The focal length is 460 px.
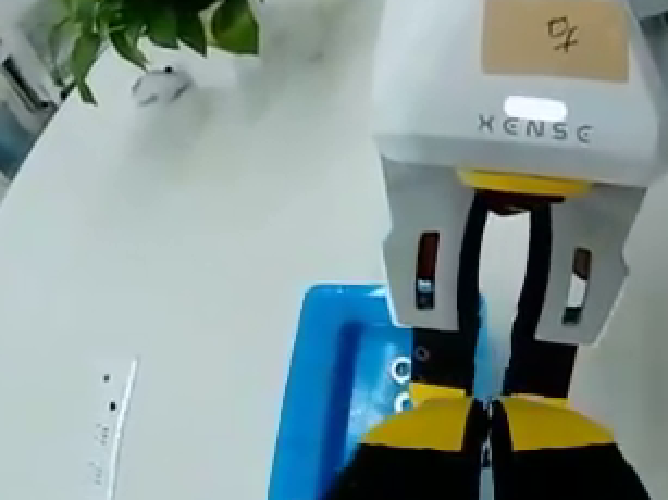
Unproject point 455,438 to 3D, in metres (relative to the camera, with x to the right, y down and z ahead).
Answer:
(0.023, 0.041, 0.091)

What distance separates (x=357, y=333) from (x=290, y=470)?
0.119 metres

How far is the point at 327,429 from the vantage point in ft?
1.026

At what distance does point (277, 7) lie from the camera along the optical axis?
2.387 ft

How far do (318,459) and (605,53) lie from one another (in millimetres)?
305

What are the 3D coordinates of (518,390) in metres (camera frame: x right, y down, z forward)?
(0.062, 0.052, 0.149)

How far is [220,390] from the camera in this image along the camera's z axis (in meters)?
0.370

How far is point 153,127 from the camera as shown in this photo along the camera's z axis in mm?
643

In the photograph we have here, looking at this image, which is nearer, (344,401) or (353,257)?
(344,401)

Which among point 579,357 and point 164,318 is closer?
point 579,357

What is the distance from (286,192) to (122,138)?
14.86 inches

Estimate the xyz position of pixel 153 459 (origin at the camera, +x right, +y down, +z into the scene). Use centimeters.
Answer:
(-17.3, 18.4, 35.8)

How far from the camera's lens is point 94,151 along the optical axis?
0.684 m

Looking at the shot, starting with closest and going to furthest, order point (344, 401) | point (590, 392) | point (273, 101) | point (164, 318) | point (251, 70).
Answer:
point (590, 392), point (344, 401), point (164, 318), point (273, 101), point (251, 70)

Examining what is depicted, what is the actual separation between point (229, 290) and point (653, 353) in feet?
1.158

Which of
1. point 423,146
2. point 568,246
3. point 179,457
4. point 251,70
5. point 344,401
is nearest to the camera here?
point 423,146

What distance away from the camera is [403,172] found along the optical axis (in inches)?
5.64

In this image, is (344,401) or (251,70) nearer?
(344,401)

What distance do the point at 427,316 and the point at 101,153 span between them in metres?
0.682

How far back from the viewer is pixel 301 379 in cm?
29.7

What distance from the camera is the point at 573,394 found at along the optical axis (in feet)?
0.863

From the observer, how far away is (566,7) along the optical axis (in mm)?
64
